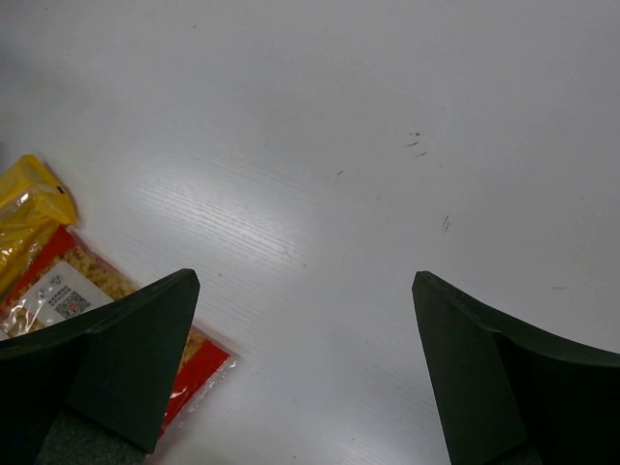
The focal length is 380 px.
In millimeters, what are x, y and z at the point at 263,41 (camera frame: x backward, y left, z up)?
(-427, 63, 213)

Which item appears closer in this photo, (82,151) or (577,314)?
(577,314)

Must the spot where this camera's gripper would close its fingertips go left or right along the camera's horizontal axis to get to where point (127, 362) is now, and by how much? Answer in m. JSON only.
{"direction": "left", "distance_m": 0.043}

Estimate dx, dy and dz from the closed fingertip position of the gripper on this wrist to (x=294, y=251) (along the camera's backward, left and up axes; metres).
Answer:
(-0.235, 0.018, -0.003)

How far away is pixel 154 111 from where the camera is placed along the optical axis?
1.386ft

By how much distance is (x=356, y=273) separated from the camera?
37.6 cm

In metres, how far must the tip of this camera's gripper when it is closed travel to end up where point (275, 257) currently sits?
0.24

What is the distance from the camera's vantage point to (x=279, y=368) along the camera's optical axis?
36.7 centimetres

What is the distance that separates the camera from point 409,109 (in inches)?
15.76

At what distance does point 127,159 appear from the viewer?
415 mm

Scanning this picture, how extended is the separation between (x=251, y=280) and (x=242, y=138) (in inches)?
6.01

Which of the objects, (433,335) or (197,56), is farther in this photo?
(197,56)

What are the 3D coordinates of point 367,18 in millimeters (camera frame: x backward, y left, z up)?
(-422, -55, 236)

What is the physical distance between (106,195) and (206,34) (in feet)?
0.70

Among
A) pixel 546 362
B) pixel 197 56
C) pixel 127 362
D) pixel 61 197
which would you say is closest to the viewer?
pixel 546 362

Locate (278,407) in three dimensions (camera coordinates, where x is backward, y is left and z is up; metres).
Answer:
(-0.361, 0.038, -0.170)

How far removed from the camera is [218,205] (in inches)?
15.68

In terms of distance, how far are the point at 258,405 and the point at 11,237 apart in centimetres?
29.7

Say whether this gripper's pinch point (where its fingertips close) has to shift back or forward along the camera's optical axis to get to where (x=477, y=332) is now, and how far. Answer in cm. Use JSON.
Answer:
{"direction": "back", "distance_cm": 5.9}

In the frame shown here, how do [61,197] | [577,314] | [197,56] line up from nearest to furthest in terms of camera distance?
[577,314] < [61,197] < [197,56]

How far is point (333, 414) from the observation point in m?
0.36

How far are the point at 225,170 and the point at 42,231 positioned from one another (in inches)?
7.77

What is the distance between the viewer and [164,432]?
0.35m

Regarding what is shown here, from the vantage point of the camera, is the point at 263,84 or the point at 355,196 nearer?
the point at 355,196

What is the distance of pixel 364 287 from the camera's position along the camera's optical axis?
374mm

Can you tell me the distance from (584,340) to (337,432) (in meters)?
0.25

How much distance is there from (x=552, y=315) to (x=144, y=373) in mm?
371
